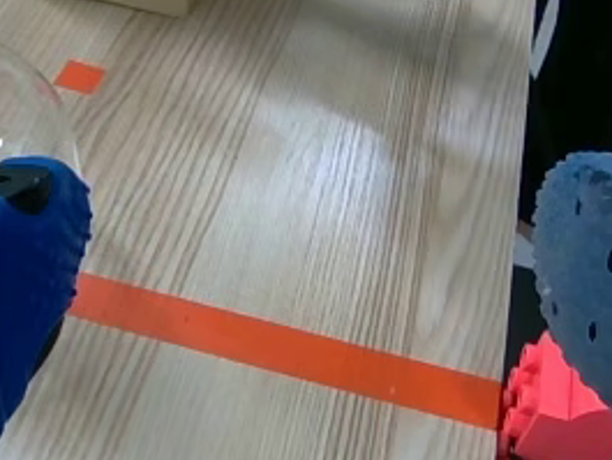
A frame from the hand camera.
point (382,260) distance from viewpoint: 14.4 in
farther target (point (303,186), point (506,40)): point (506,40)
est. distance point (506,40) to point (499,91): 1.6 in
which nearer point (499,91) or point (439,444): point (439,444)
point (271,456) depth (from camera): 12.1 in
